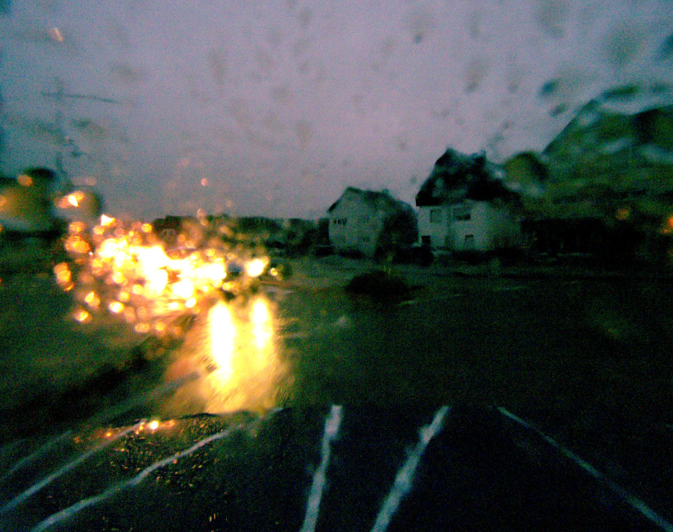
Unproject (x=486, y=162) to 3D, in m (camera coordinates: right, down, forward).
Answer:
(18.68, -12.95, 39.11)

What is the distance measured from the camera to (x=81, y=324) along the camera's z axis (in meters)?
7.13

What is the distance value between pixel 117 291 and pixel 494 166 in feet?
138

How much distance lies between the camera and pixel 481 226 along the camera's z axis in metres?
33.9

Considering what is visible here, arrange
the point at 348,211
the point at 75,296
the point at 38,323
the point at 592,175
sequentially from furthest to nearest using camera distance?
the point at 348,211 → the point at 592,175 → the point at 75,296 → the point at 38,323

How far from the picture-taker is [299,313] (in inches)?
321

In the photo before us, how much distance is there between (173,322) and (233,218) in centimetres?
7209

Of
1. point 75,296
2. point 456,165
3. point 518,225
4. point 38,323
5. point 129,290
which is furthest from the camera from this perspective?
point 518,225

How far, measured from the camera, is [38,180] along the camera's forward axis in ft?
139

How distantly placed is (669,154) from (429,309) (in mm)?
26186

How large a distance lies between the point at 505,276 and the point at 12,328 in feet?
48.4

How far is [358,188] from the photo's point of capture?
4746 centimetres

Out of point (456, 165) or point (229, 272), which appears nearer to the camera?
point (229, 272)

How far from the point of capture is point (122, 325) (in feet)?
22.9

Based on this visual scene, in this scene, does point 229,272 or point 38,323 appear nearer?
point 38,323

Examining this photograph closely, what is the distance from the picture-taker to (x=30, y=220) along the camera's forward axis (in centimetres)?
3884

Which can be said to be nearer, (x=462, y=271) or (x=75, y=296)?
(x=75, y=296)

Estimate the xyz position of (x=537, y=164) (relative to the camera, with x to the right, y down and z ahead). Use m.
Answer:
(17.83, -8.99, 27.86)

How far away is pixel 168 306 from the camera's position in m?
9.66

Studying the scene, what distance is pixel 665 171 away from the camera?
2168 centimetres

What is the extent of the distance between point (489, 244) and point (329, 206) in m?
24.3

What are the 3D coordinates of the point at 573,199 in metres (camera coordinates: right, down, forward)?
(19.77, -5.56, 26.43)

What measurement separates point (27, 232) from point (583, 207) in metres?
58.0
